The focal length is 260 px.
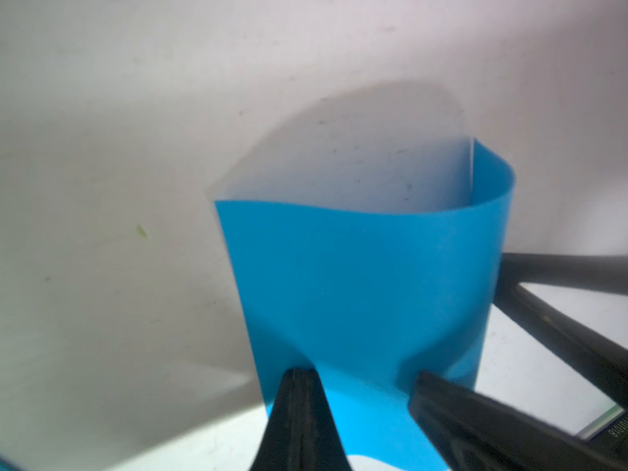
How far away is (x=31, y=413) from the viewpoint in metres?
0.066

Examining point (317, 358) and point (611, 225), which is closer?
point (317, 358)

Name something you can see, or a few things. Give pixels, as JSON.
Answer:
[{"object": "paper", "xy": [360, 277]}]

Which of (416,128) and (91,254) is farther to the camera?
(416,128)

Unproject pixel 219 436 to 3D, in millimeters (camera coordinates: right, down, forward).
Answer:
(-33, 66, 92)

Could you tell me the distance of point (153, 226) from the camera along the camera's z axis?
63 millimetres

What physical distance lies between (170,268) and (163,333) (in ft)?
0.063

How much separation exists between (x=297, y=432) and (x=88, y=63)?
0.089 m

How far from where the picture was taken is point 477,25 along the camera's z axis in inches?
3.05

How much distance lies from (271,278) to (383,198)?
42 millimetres

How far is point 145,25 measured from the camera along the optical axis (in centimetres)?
5.1

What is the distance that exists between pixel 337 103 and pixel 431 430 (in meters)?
0.093

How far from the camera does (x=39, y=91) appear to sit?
49 millimetres

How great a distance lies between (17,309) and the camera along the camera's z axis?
0.191 feet

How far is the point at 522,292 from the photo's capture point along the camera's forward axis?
112 mm

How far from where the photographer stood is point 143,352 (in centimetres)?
7.3

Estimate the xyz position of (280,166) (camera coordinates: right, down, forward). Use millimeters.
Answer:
(-9, -17, 70)

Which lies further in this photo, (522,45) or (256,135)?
(522,45)
